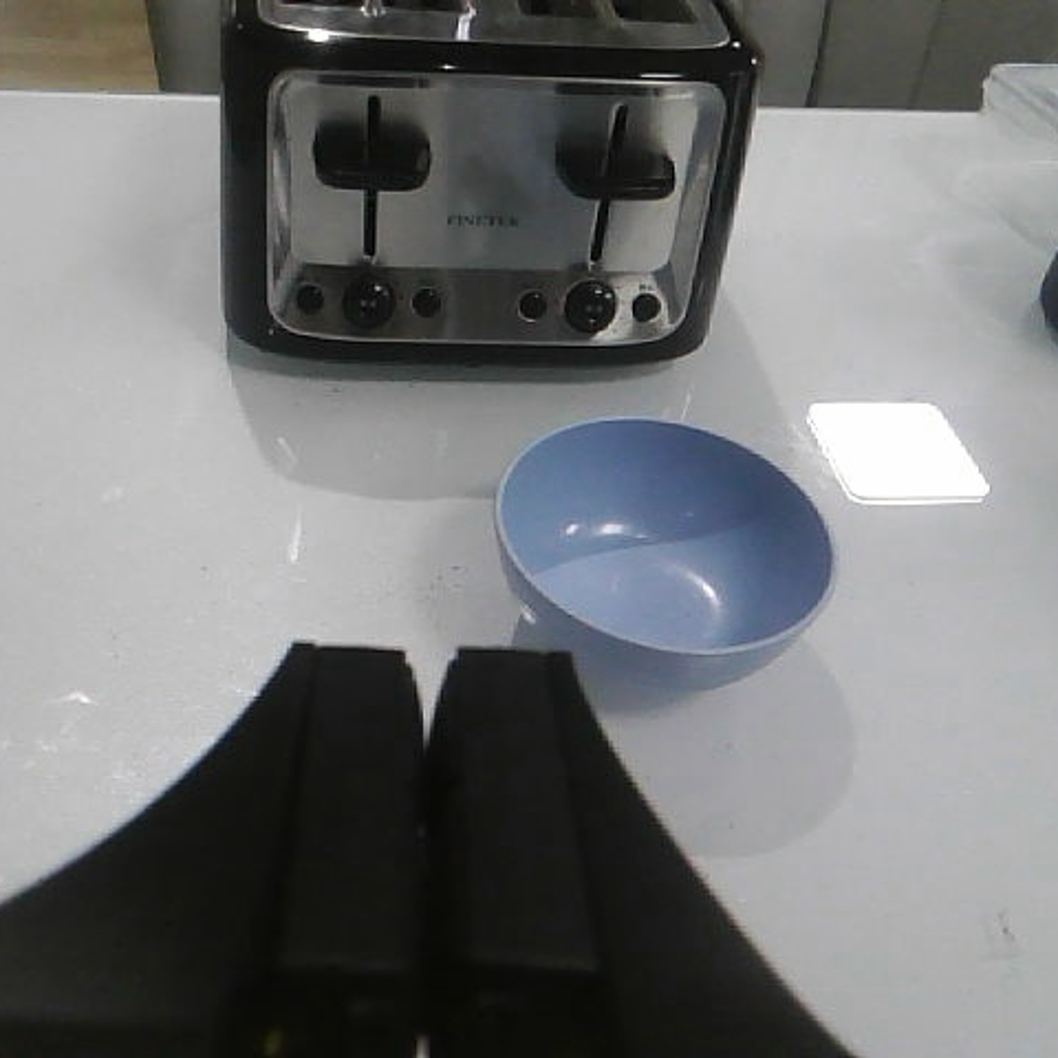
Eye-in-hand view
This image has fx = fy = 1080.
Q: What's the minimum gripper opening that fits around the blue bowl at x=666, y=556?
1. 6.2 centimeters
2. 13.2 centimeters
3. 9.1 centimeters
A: 2
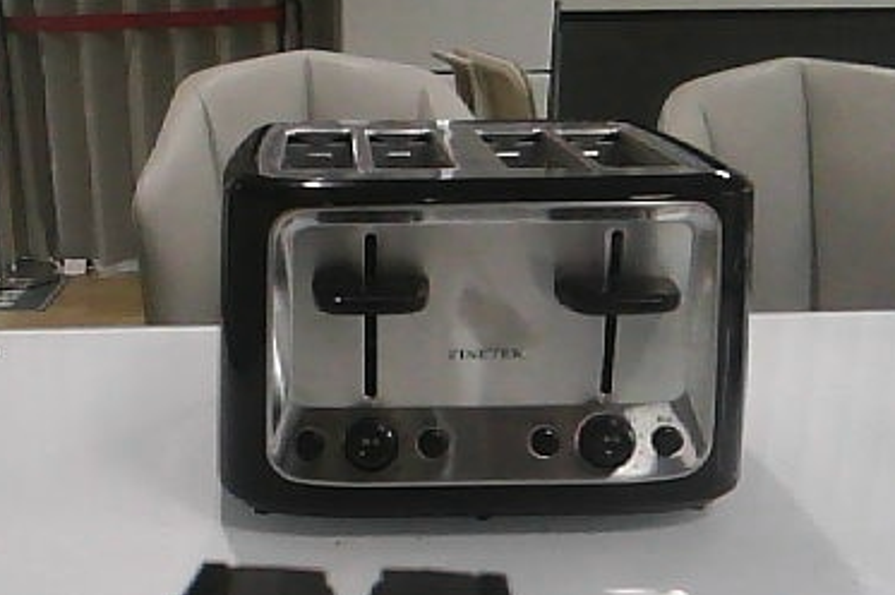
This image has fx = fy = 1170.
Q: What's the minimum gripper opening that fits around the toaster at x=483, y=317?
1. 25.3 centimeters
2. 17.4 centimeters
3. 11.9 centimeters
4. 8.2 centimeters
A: 1
